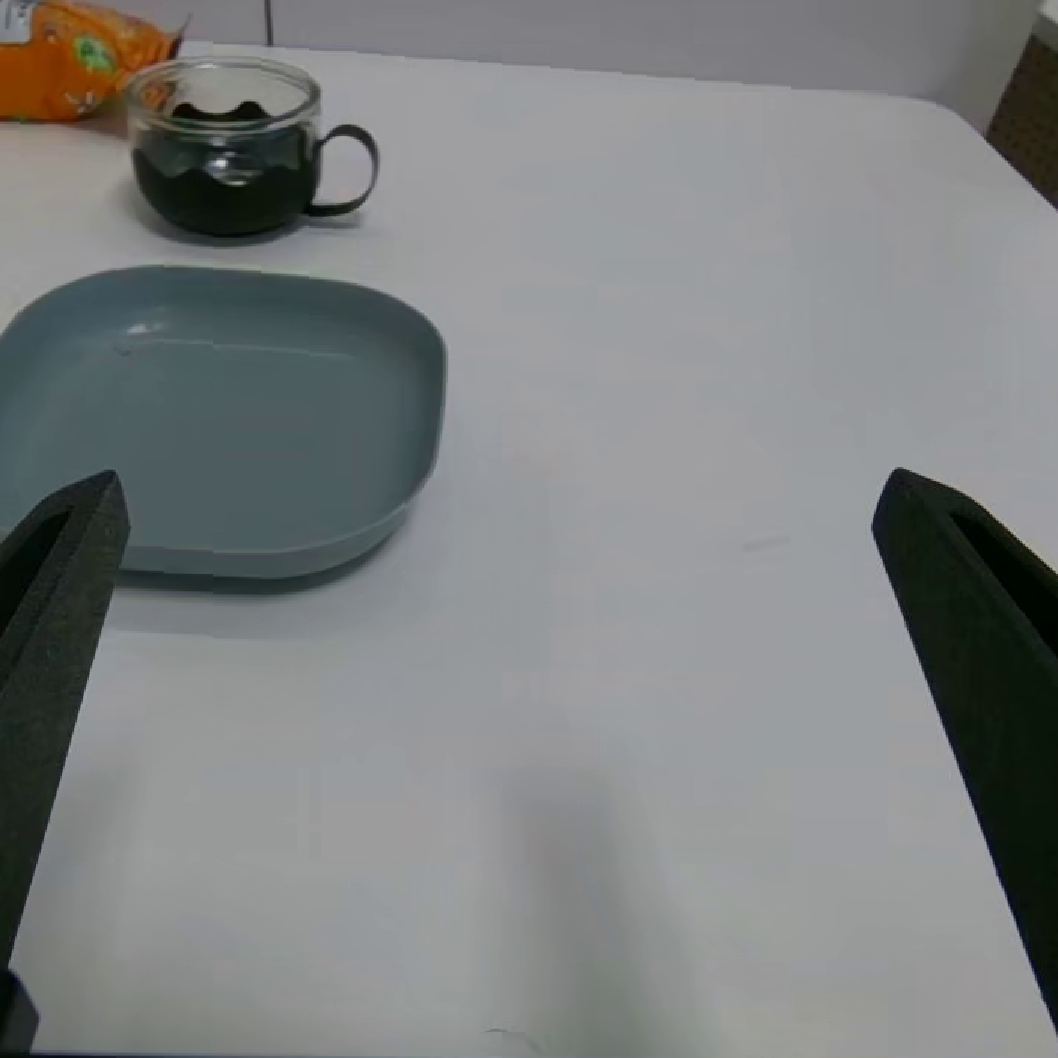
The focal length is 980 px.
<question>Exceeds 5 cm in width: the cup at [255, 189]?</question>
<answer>Yes</answer>
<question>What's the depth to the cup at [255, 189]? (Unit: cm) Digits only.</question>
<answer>36.9</answer>
